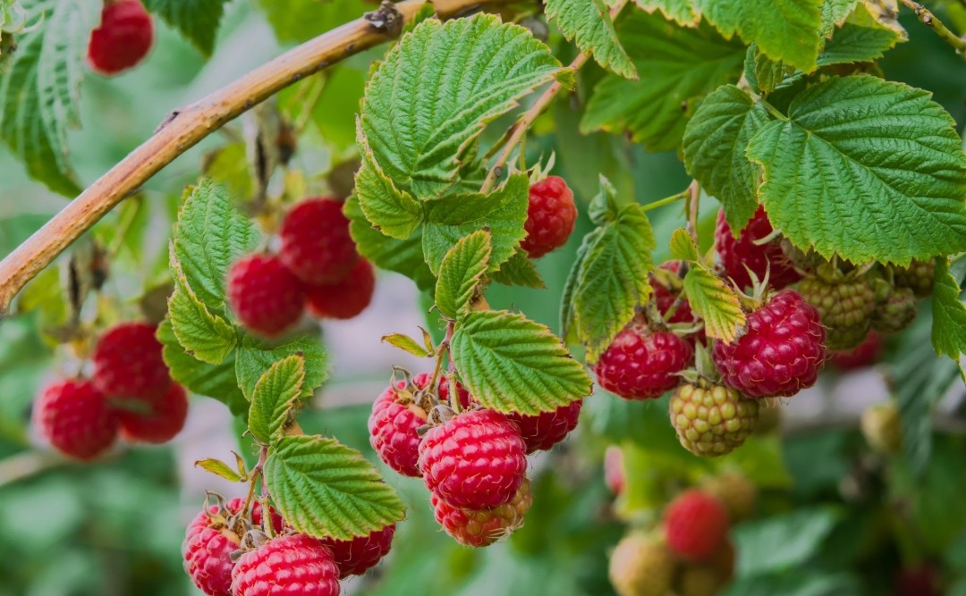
How much farther into the scene does the raspberry cluster at (115, 398) lie than the serrated leaf at (662, 79)? Answer in cm. Leave out the unit. Answer: 8.5
camera to the raspberry at (775, 349) distance pls
Answer in cm. Leave out the unit. Answer: 30.3
How far from the camera would you say the green leaf at (448, 95) is? Answer in cm. Leave out the unit. Answer: 29.9
